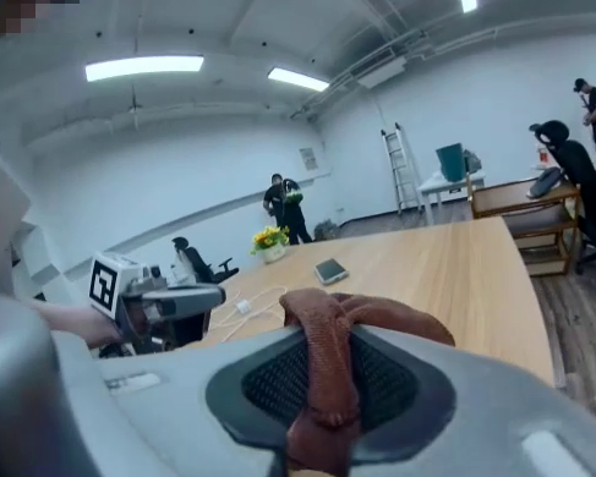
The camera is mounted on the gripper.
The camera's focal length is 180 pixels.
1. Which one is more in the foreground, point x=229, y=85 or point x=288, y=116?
Point x=229, y=85 sits closer.
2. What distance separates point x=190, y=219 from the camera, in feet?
The camera is 9 feet from point x=190, y=219.
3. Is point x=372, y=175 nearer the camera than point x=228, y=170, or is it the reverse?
That would be point x=228, y=170.
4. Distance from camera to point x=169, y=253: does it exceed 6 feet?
Yes.
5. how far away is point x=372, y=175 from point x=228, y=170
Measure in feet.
roughly 10 feet
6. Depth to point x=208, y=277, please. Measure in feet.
Maybe 8 feet.
